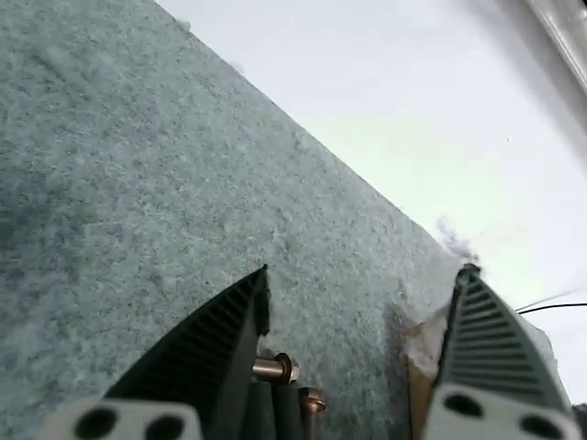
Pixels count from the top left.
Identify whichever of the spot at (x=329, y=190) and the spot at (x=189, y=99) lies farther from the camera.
the spot at (x=329, y=190)
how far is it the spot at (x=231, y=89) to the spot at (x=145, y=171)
approx. 17.8 centimeters
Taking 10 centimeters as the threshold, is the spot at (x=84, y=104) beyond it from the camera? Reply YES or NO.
YES
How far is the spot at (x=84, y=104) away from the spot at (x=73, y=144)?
approx. 3.8 centimeters
